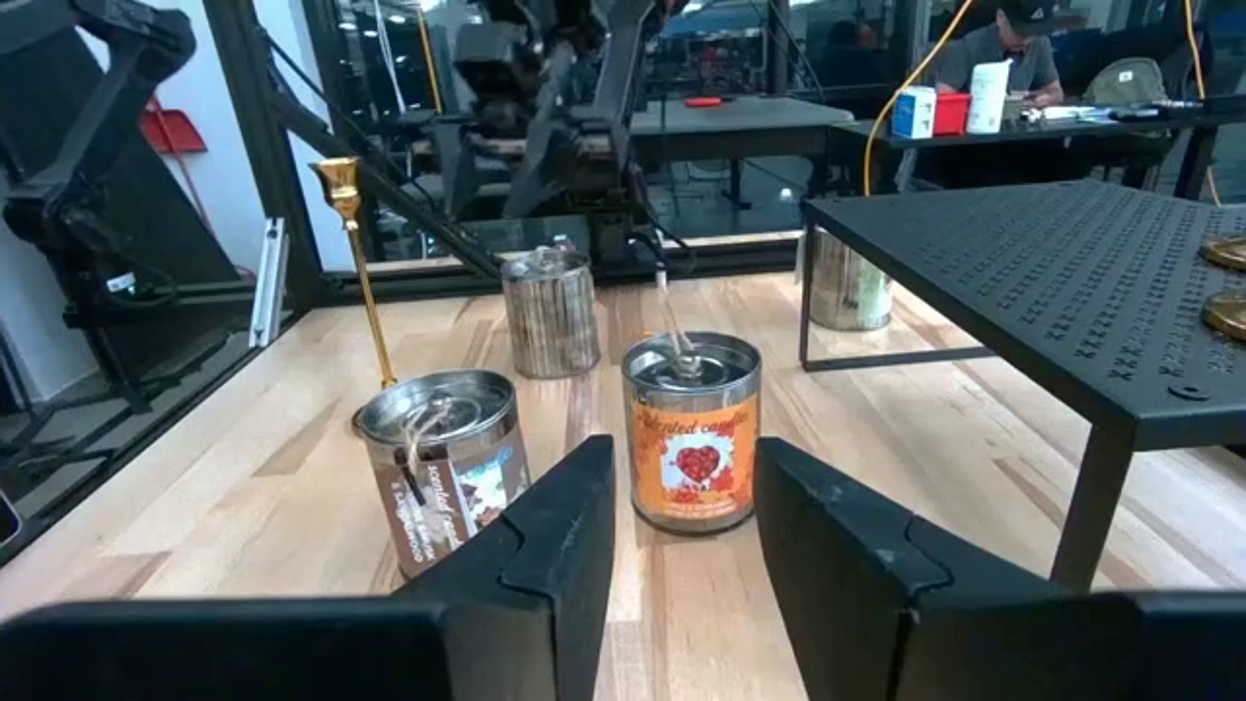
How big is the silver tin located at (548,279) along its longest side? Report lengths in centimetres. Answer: about 11.0 cm
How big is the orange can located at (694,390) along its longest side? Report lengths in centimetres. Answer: about 11.1 cm
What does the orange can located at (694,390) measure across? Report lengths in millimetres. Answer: about 68 mm
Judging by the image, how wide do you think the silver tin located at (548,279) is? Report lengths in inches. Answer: about 2.8 in
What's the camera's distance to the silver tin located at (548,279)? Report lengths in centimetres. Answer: about 51.3 cm
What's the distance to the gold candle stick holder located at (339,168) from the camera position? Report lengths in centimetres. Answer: about 40.7 cm
